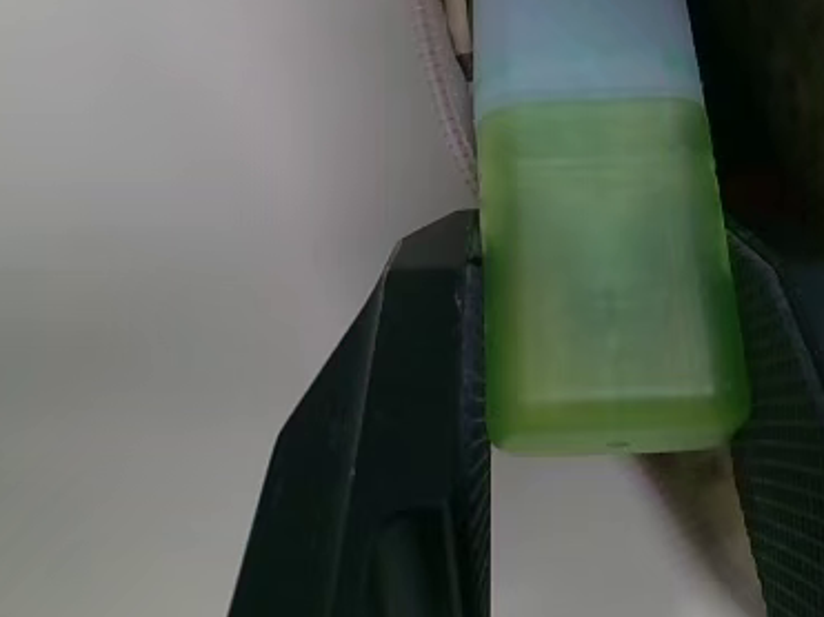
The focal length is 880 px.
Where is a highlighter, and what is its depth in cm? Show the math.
Position in the image: (585, 56)
Opposite edges: (474, 71), (696, 61)
Apparent span = √((696 - 474)² + (71 - 61)²) = 222 px
Actual span ≈ 2.4 cm
Distance = focal length × actual span / apparent span = 880 × 2.4 / 222 = 9.5 cm
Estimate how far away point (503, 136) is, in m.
0.089
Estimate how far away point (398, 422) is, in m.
0.064
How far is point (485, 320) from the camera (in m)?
0.082
